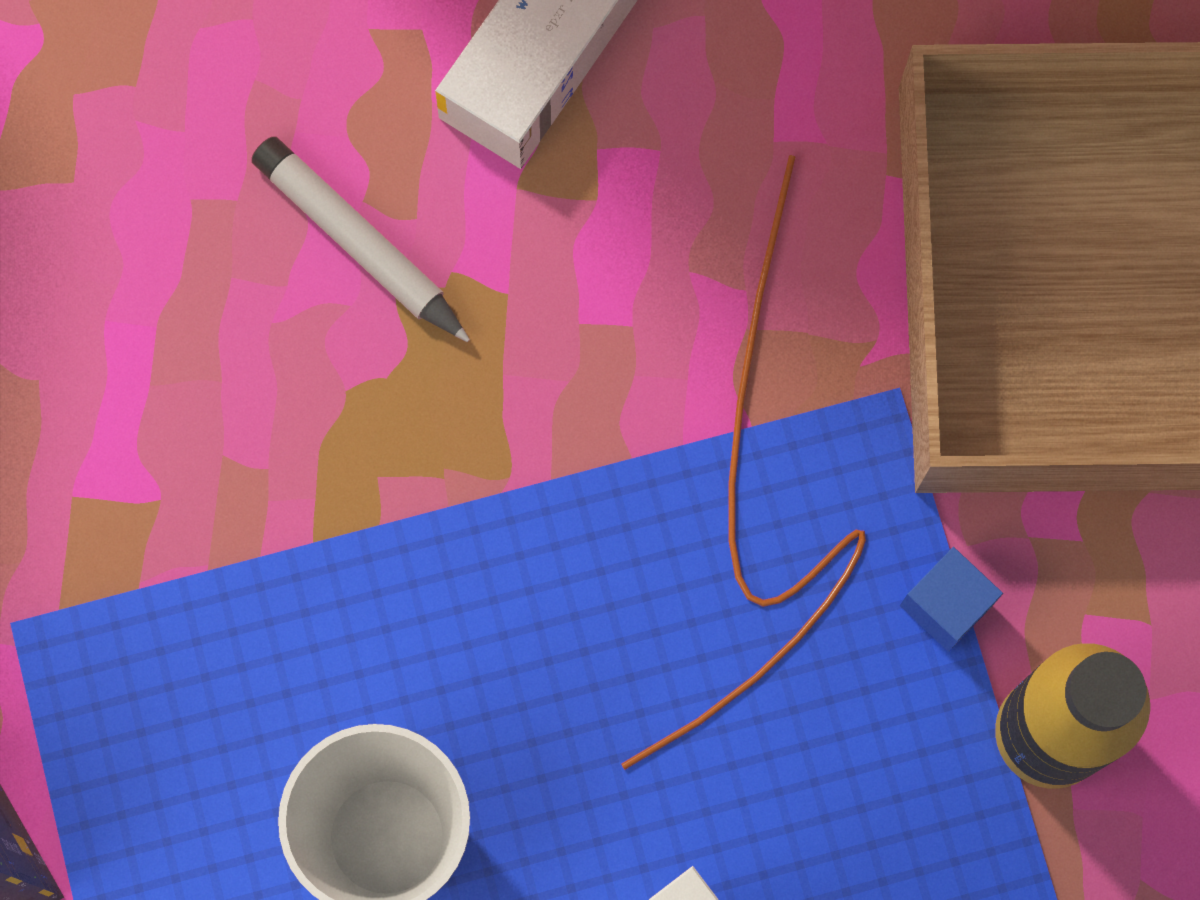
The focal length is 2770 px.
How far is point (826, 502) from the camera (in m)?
1.241
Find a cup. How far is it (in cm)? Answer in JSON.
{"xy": [374, 816], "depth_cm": 120.3}
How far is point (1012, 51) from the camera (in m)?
1.234
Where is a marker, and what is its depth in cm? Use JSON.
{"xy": [355, 235], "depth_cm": 125.2}
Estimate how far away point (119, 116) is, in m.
1.281
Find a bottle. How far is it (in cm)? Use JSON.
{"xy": [1073, 716], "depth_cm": 110.0}
